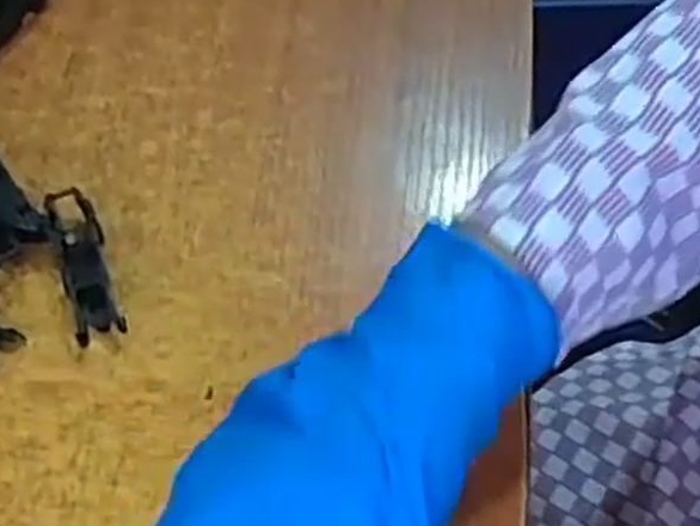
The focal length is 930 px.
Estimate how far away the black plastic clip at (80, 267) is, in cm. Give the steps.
Opposite edges: (65, 189), (102, 335)
Actual span ≈ 6.5 cm
Span in the image = sqrt((102 - 65)^2 + (335 - 189)^2) = 151 px
Depth = focal length * actual span / span in the image = 930 * 6.5 / 151 = 40.0 cm
